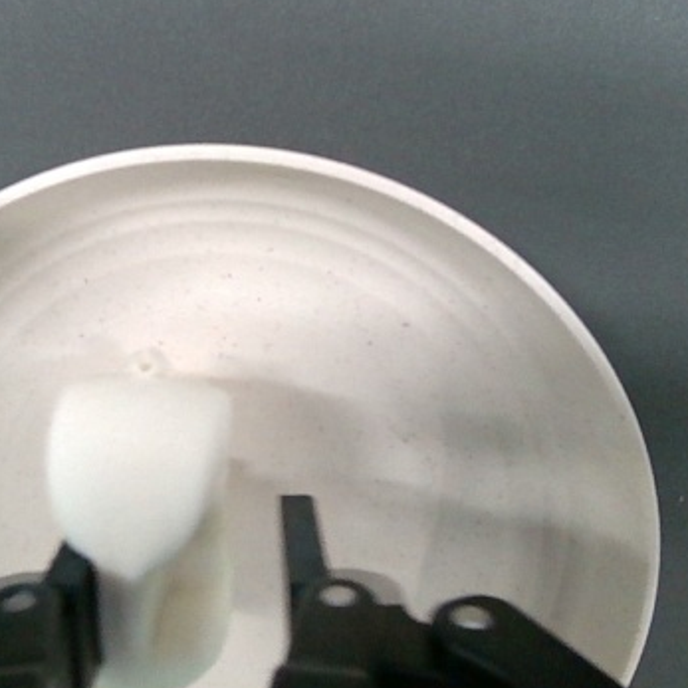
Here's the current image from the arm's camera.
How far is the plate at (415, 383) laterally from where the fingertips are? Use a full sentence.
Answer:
The arm's lateral step to align the jaws with the plate at (415, 383) is 50 millimeters to the right.
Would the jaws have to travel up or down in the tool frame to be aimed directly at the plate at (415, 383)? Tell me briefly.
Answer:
Move the gripper up.
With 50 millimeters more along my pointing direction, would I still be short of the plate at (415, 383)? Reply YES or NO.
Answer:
NO
